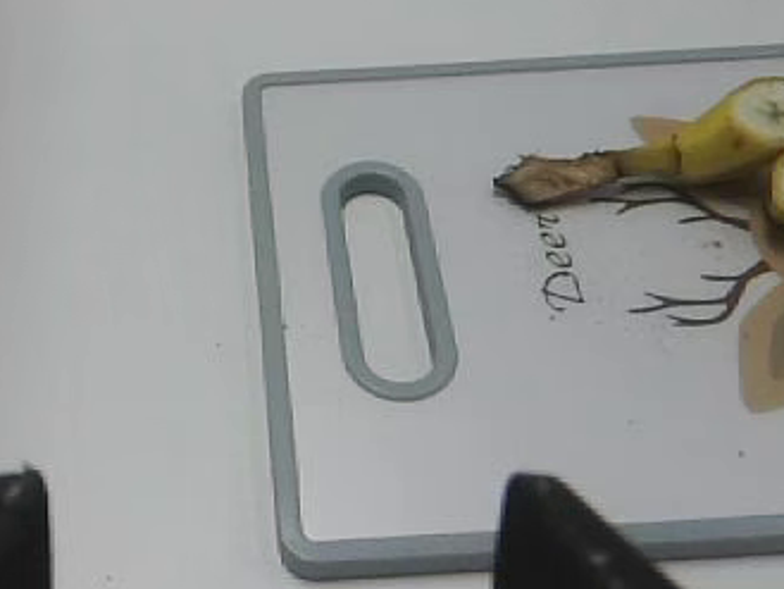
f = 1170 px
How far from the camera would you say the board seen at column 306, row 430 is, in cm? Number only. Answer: 39.1
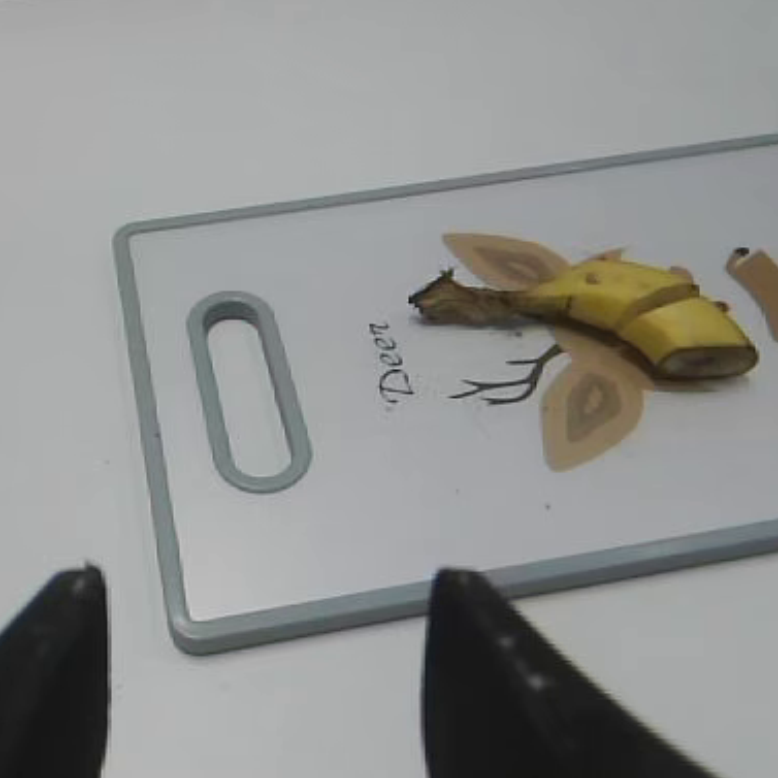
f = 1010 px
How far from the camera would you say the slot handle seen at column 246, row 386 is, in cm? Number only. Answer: 43.8
